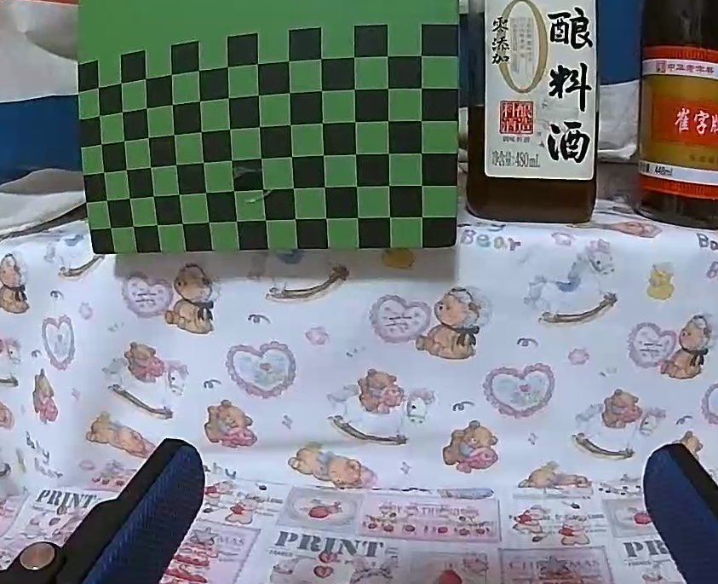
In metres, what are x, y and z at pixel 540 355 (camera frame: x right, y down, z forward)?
(0.091, 0.032, 0.252)

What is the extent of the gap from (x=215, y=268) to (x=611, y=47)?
0.828 ft

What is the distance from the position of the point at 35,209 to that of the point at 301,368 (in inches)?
8.55

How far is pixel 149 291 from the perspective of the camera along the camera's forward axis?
10.26 inches

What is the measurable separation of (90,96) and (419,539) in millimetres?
267

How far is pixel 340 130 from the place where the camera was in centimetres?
20.5

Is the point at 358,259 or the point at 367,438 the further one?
the point at 367,438

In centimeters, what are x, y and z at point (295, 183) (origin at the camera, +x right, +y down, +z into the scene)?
(-2.7, -4.5, 21.5)

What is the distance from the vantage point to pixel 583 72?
0.762 feet

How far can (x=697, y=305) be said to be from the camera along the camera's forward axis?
0.23 metres

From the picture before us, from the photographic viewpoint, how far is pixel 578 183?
252 millimetres

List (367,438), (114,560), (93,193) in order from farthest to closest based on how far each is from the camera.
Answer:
(367,438) → (93,193) → (114,560)

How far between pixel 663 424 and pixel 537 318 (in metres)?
0.11

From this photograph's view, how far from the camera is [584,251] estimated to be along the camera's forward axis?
0.761ft

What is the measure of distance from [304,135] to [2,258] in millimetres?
213

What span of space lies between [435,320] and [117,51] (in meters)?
0.20

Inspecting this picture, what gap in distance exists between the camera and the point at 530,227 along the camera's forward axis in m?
0.25

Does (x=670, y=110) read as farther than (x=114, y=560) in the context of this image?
Yes

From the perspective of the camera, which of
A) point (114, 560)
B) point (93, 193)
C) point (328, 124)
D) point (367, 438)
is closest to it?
point (114, 560)

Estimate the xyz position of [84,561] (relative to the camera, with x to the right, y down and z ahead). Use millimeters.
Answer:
(-45, 42, 68)

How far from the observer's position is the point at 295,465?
0.29 m

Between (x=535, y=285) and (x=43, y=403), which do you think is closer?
(x=535, y=285)

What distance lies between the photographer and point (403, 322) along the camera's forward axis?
25.4 centimetres
